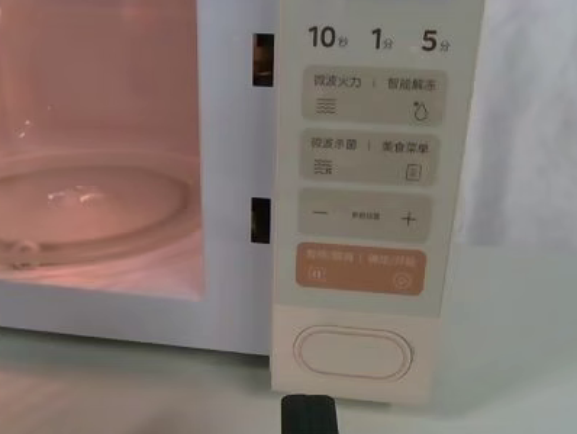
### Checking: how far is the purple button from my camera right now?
I can't answer that: there isn't a purple button in the photo.

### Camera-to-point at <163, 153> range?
Estimated at 22.5 inches.

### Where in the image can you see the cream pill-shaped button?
<355, 350>

